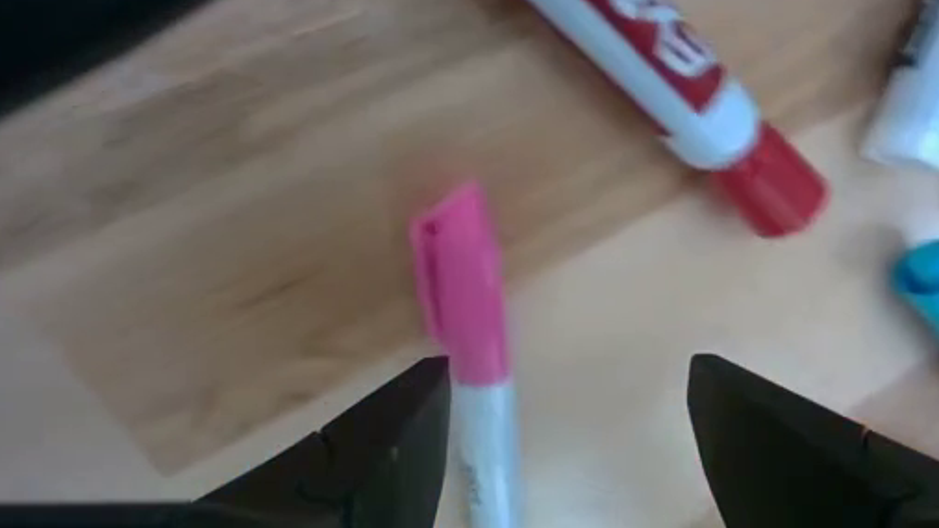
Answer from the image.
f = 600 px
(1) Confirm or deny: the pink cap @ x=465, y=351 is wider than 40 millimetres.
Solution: no
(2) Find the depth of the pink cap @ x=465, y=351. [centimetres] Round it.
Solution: About 12 centimetres from the camera.
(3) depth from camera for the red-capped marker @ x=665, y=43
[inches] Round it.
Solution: Roughly 4 inches.
